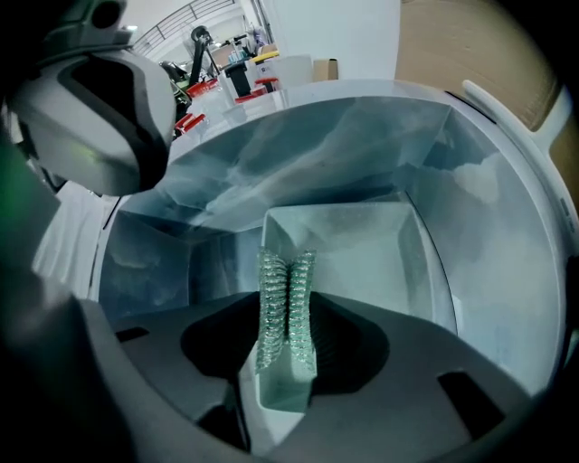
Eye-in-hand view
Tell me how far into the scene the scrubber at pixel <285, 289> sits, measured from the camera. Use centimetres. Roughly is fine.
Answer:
10 centimetres
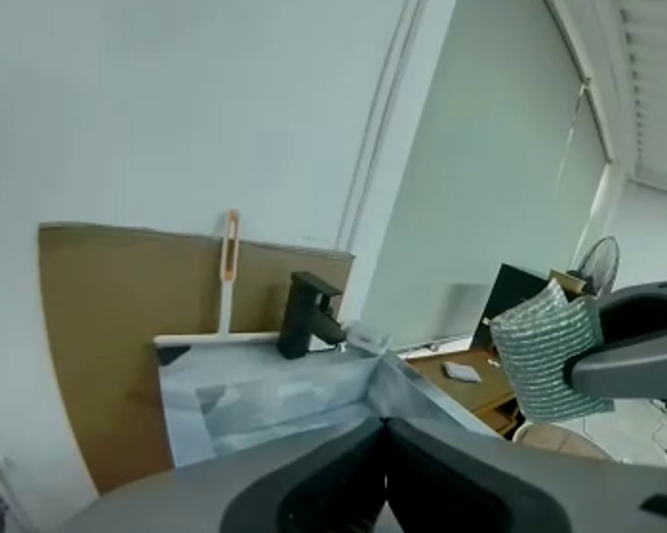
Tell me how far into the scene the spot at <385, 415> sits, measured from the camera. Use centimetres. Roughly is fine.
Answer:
62 centimetres
